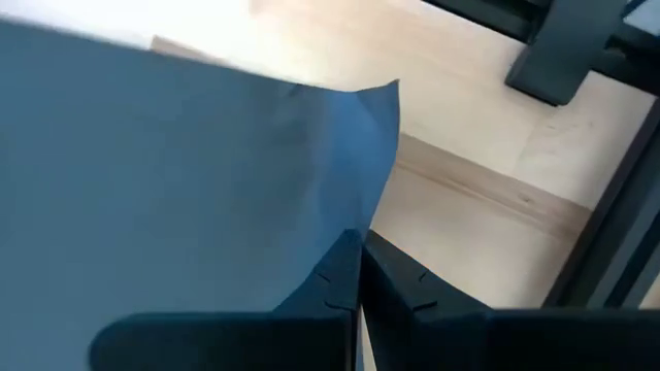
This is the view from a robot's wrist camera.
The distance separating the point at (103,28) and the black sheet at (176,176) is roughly 73 mm.
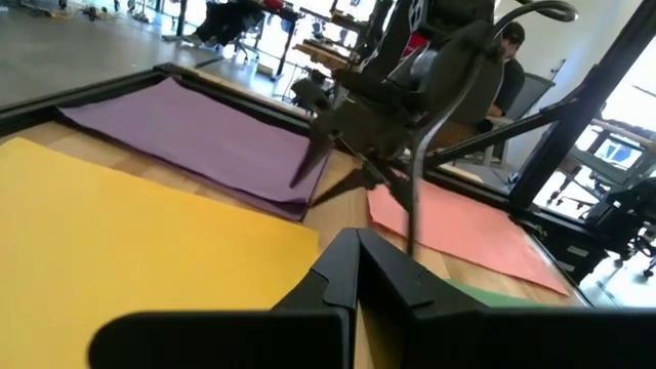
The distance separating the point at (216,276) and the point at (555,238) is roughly 708 mm.
